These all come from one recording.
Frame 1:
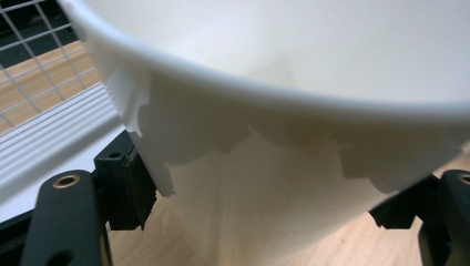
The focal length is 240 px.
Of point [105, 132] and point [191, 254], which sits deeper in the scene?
point [105, 132]
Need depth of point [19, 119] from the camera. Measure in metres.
0.26 meters
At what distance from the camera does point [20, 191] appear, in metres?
0.20 meters
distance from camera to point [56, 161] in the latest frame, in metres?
0.22 meters
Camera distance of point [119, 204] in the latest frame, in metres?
0.07 meters
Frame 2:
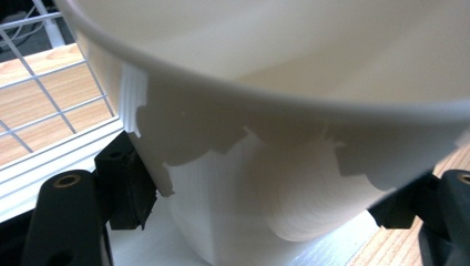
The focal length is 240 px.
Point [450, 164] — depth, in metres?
0.17 meters
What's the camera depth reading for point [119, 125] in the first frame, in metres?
0.25 meters
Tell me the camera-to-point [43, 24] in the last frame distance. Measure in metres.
1.43 meters
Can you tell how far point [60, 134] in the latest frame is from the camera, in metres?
0.17 meters
